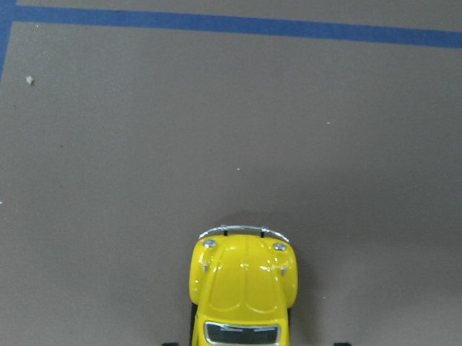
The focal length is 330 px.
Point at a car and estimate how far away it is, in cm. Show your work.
Position in the image: (242, 270)
Endpoints: (189, 285), (297, 285)
Size in pixels = 297 - 189 = 108 px
True size ~ 4.8 cm
Depth = focal length * true size / size in pixels = 330 * 4.8 / 108 = 14.7 cm
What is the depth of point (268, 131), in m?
0.179
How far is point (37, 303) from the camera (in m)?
0.165
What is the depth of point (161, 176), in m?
0.175
